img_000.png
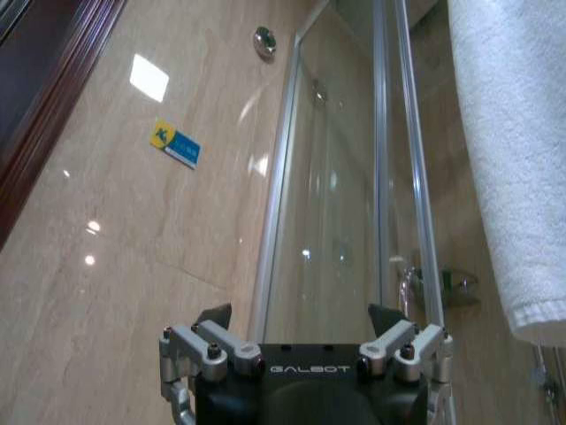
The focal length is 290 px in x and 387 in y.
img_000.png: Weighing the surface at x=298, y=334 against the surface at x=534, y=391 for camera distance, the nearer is the surface at x=298, y=334.
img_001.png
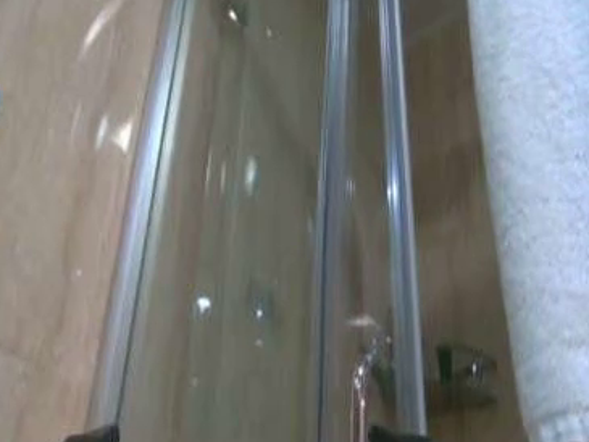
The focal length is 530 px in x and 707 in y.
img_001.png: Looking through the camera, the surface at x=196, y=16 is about 39.8 inches away.
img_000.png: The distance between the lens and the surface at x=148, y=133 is 27.9 inches.
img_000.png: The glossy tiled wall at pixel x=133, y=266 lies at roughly 24.3 inches from the camera.
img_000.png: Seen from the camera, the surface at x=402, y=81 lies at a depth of 23.8 inches.
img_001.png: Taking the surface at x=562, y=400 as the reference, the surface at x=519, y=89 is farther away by 3.7 inches.
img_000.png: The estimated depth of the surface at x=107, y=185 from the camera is 24.7 inches.
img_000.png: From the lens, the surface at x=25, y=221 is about 20.9 inches away.
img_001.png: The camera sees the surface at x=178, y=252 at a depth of 29.6 inches.
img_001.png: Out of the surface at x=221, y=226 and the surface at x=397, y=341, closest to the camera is the surface at x=397, y=341.
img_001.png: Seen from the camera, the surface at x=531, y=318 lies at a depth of 13.9 inches.
